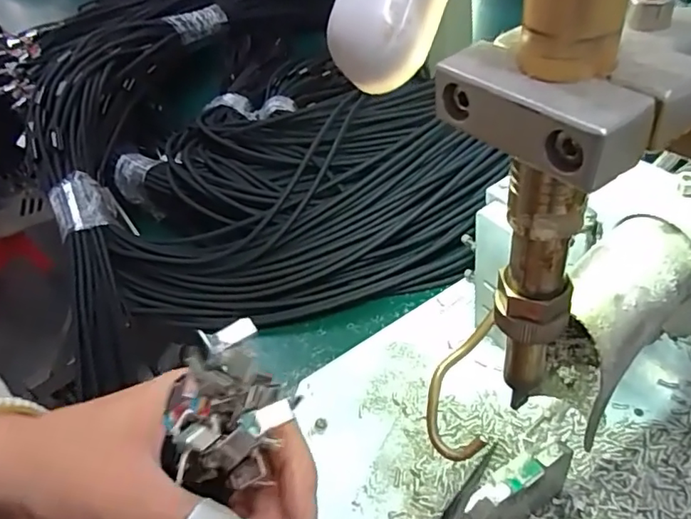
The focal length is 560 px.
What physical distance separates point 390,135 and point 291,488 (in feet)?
0.890

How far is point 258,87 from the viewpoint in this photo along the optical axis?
0.568 metres

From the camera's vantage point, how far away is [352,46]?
12.0 centimetres

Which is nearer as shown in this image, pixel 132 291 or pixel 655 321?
pixel 655 321

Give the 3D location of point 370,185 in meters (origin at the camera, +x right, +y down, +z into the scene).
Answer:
(0.017, -0.051, 0.382)

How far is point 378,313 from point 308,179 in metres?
0.114

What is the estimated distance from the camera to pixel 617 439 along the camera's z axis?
25.7cm

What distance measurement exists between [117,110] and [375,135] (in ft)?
0.734

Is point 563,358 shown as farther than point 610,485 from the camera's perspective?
No

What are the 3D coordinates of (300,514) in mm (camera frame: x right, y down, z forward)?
(-15, 84, 183)

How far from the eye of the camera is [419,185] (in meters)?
0.377

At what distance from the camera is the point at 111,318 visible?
14.76 inches

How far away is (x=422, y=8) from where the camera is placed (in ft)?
0.383

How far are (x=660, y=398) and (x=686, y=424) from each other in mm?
15

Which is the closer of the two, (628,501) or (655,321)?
(655,321)

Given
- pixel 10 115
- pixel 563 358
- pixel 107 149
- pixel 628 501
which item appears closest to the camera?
pixel 563 358

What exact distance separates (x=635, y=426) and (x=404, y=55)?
22.5 centimetres

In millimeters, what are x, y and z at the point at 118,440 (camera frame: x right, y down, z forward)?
(-80, 64, 196)

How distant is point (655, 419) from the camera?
263 mm

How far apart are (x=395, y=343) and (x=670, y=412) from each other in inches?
5.45

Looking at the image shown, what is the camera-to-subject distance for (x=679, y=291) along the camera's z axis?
0.551 ft

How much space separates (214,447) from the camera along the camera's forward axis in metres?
0.169

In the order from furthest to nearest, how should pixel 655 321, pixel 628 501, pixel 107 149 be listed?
pixel 107 149
pixel 628 501
pixel 655 321
